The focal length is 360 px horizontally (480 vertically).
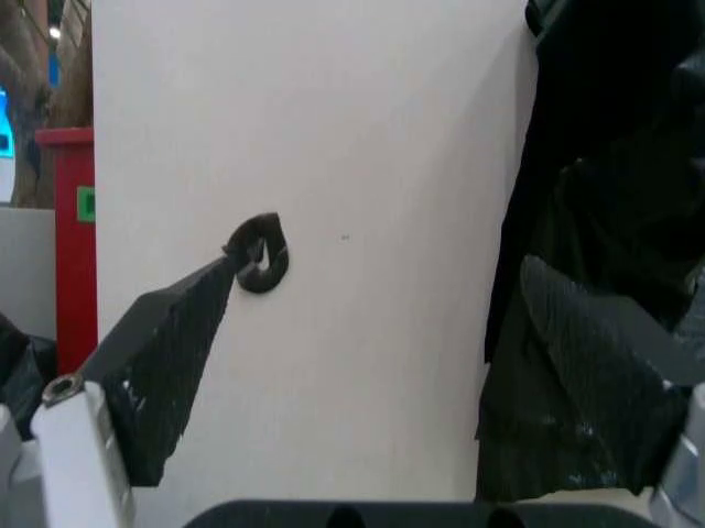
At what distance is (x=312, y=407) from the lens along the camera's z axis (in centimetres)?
39.7

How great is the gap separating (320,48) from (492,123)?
0.189 meters

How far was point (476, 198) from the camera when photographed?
376mm

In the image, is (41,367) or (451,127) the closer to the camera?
(451,127)

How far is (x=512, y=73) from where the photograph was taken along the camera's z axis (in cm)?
36.5

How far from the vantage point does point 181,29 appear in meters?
0.365

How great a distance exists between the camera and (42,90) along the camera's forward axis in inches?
26.75

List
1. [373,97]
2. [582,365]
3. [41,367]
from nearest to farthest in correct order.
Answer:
[582,365] → [373,97] → [41,367]

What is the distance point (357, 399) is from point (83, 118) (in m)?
0.699

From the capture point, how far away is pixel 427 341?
15.28 inches

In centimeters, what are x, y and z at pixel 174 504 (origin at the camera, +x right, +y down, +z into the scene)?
(-20.4, 20.8, 41.0)

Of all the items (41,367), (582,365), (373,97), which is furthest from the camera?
(41,367)

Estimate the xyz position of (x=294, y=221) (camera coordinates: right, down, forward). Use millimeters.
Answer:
(-59, -36, 382)

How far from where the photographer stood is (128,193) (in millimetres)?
383

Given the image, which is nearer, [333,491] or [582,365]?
[582,365]

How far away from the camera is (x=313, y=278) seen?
0.386 metres

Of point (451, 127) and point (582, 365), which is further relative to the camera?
point (451, 127)

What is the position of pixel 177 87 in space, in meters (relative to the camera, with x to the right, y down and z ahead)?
(-0.181, -0.141, 0.371)

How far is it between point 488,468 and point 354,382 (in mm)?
150

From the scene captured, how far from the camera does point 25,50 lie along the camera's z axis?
66.8 centimetres

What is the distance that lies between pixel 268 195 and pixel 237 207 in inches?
1.38

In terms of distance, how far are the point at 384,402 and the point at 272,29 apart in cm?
32.0

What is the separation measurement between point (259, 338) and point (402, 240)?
0.176 meters
